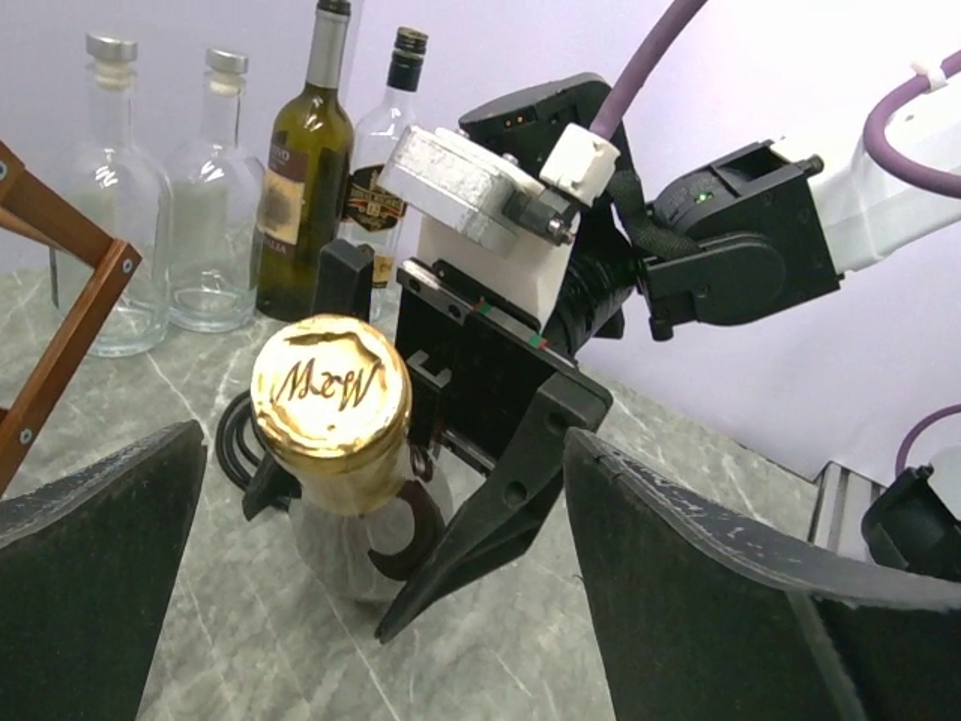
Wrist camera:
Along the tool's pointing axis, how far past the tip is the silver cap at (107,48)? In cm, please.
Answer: The approach-axis offset between the TCP and the silver cap at (107,48) is 36.3 cm.
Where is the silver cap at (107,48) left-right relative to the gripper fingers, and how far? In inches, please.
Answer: Compared with the fingertips, the silver cap at (107,48) sits off to the side by 8.0 in left.
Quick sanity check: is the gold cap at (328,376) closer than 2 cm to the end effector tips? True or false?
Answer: False
